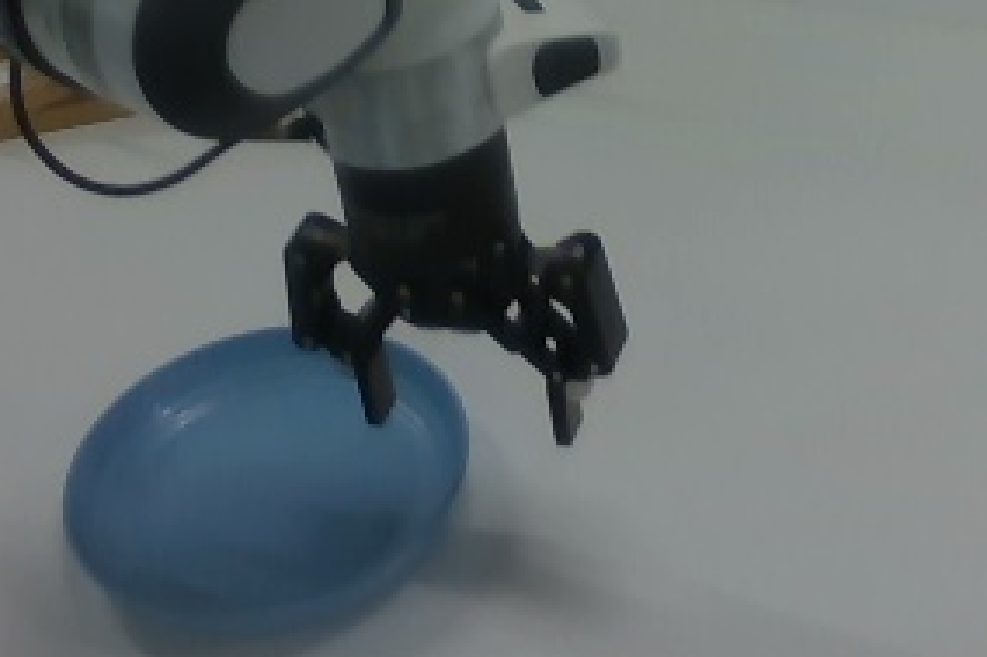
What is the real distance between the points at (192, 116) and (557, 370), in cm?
23.9
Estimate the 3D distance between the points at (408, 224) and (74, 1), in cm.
18.3
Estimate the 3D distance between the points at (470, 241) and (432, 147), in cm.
5.4
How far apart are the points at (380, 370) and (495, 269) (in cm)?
10.5
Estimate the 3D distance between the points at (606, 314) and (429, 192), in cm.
11.0
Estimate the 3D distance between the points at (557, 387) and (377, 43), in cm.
19.7
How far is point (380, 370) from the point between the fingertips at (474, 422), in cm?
4.9
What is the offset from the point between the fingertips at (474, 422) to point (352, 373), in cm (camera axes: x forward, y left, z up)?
-0.1, 5.5, 2.2
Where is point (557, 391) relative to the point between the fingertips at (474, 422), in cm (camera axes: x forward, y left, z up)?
-4.3, -3.6, 2.1
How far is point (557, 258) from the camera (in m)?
0.884
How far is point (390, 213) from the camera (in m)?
0.856
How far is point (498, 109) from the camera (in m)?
0.848
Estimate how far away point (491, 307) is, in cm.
89.6
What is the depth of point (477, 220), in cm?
86.5
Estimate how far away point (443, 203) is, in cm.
85.4
